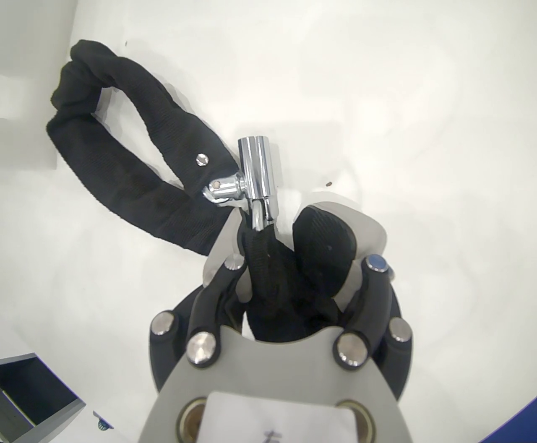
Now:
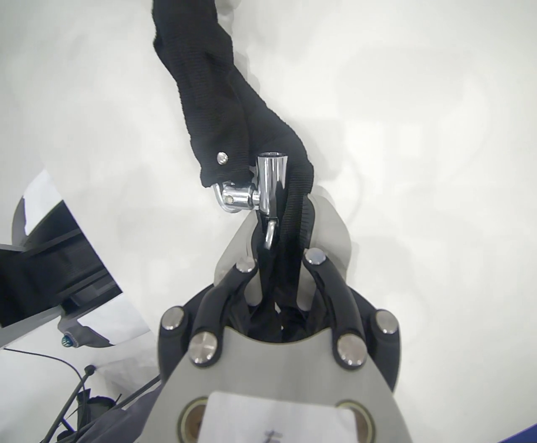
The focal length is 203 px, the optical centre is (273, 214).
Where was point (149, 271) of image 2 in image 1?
[70, 370]
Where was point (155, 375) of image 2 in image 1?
hidden
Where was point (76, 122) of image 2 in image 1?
out of view
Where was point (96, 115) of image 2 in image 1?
out of view
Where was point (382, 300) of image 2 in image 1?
hidden
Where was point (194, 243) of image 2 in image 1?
[82, 343]
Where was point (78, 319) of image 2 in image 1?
hidden
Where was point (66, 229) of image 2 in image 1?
hidden
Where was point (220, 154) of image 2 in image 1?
moved
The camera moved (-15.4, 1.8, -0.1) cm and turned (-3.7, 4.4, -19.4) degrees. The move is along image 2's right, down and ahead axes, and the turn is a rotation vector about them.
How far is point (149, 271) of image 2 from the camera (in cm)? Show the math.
In image 1: (70, 370)
Lens distortion: too large to triangulate
Depth by eye ≈ 16.9 cm
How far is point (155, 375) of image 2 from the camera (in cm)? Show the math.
In image 1: hidden, so can't triangulate
Depth by eye ≈ 108.6 cm
